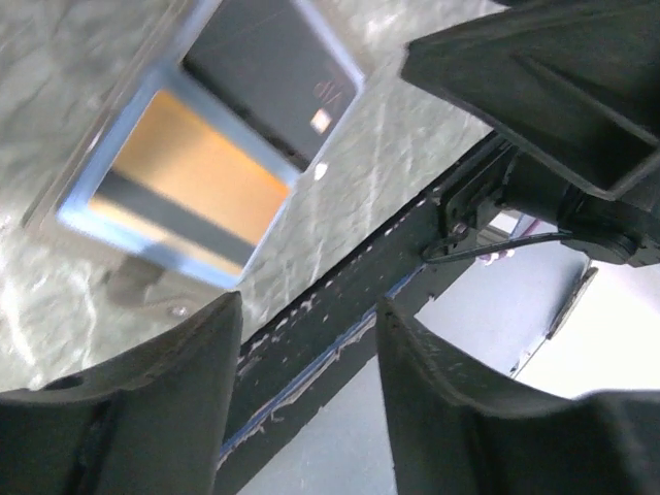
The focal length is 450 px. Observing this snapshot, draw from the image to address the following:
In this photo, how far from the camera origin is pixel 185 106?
17.6 cm

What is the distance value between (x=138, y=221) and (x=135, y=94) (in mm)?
50

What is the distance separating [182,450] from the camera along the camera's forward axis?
0.087 metres

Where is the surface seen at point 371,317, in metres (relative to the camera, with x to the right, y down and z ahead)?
(0.034, 0.056, 0.358)

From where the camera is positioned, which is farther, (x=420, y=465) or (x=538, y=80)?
(x=538, y=80)

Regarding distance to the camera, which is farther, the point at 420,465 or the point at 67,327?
the point at 67,327

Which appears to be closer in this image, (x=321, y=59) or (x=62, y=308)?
(x=62, y=308)

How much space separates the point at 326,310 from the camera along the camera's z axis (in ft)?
1.054

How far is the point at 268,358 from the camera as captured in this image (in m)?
0.299

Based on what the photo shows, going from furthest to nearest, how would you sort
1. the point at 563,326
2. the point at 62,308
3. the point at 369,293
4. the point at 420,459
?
the point at 563,326
the point at 369,293
the point at 62,308
the point at 420,459

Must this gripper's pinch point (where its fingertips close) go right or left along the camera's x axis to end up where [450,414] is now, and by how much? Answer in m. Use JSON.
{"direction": "right", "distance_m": 0.024}

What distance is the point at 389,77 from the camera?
0.872 feet

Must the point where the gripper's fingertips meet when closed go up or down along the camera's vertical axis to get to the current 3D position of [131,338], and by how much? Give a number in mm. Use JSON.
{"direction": "down", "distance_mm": 27}

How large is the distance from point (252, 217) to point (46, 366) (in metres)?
0.114

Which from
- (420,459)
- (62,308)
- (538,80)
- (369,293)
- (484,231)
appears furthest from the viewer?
(484,231)

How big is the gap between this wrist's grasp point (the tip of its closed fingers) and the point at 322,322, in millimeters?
177

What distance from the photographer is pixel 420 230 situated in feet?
1.182

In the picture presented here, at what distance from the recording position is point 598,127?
0.140m

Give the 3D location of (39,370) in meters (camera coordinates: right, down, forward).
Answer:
(-0.129, 0.055, 0.194)

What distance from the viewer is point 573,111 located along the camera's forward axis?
13.9cm

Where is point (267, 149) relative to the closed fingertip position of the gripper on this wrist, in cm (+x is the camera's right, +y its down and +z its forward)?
(-2.2, -6.5, 6.3)

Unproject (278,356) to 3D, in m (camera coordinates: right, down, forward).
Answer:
(-0.035, 0.075, 0.305)

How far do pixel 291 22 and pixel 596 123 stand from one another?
5.24 inches

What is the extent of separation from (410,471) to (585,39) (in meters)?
0.119

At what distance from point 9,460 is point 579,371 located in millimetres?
1159

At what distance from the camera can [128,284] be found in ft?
0.676

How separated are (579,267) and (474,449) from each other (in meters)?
0.838
